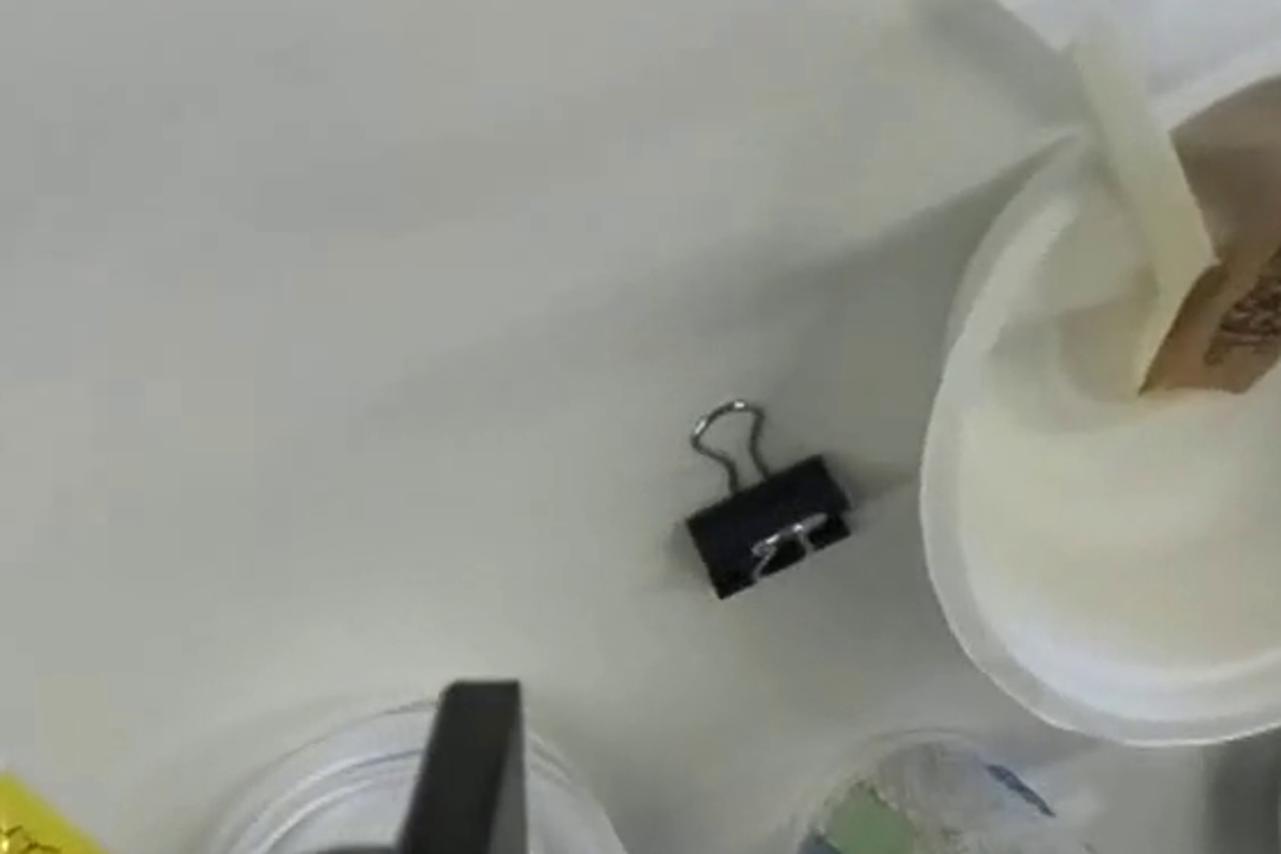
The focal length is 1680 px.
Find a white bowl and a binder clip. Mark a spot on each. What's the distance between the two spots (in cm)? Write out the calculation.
White bowl: at (1194, 545), depth ≈ 37.7 cm
Binder clip: at (777, 522), depth ≈ 35.0 cm
Gap across the image ≈ 9.5 cm
Depth gap = 37.7 - 35.0 = 2.7 cm
Straight-line distance = sqrt(gap across the image^2 + depth gap^2) = sqrt(9.5^2 + 2.7^2) = 9.9 cm
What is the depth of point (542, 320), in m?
0.329
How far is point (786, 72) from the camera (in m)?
0.319
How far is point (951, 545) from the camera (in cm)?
31.3
